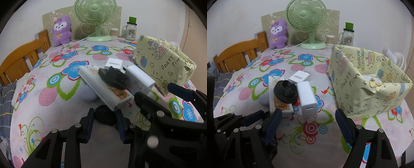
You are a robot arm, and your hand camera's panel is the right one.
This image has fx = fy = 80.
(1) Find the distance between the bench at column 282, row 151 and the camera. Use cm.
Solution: 10.0 cm
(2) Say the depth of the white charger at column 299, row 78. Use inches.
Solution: 8.3 in
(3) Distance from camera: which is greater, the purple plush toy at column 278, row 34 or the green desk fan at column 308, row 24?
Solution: the purple plush toy
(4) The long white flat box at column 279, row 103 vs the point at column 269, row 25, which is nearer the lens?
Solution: the long white flat box at column 279, row 103
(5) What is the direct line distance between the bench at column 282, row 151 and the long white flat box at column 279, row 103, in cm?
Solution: 8.9 cm
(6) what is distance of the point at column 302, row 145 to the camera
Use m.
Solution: 0.112 m
